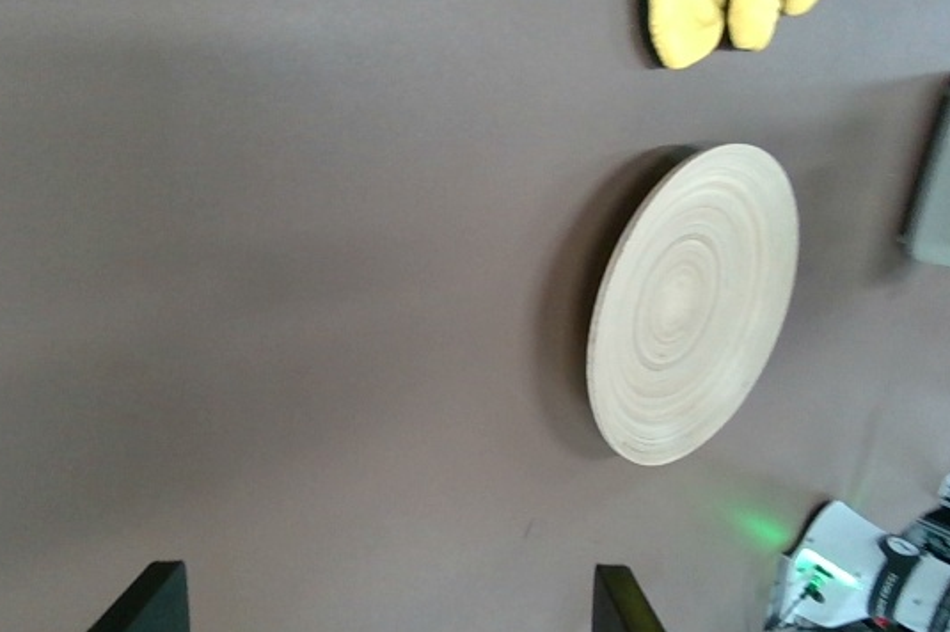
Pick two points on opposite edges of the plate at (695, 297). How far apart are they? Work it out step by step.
Real size ≈ 29.5 cm
Edges: (632, 461), (750, 146)
Size in the image = √((750 - 632)² + (461 - 146)²) = 336 px
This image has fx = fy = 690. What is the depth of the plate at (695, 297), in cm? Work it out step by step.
Distance from the camera = focal length × real size / size in the image = 690 × 29.5 / 336 = 60.6 cm
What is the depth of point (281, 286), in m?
0.414
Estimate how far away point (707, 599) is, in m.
0.944
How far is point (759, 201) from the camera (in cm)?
63.5
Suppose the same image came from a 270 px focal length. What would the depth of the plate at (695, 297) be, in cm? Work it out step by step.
Distance from the camera = focal length × real size / size in the image = 270 × 29.5 / 336 = 23.7 cm
